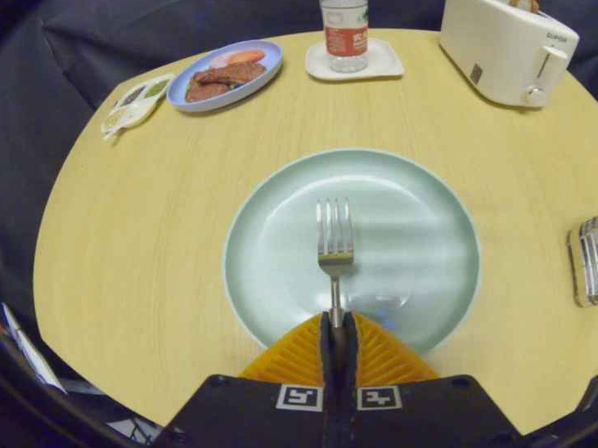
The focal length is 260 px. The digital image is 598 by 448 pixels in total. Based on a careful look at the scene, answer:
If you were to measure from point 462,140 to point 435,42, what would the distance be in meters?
0.303

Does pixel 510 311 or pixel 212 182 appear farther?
pixel 212 182

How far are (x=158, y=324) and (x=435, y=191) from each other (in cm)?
31.1

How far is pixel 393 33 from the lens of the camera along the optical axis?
1.197ft

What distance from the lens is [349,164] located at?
234mm

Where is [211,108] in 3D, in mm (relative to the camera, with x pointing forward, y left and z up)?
(322, 130, 180)

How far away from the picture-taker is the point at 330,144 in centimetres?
27.5

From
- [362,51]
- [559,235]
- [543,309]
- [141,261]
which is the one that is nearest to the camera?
[543,309]

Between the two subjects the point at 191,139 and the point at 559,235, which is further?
the point at 191,139

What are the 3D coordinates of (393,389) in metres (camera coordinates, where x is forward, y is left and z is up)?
(0.065, -0.027, -0.063)

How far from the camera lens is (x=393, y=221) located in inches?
8.46

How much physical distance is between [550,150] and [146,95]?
2.236 feet

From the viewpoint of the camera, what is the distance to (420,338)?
6.59 inches

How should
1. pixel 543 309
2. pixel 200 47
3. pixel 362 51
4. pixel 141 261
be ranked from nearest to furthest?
pixel 543 309 < pixel 141 261 < pixel 362 51 < pixel 200 47

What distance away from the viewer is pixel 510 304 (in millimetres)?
163

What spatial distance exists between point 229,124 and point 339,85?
16.6cm

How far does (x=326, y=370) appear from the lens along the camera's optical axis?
87 millimetres

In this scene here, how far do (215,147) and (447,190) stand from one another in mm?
269

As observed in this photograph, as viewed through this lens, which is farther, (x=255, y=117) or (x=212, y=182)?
(x=255, y=117)

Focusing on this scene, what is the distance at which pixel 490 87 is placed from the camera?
22.7 centimetres

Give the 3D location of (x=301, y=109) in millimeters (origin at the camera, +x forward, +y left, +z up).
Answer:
(310, 2, 168)

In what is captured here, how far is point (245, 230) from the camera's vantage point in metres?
0.226

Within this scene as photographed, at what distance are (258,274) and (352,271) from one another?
79mm
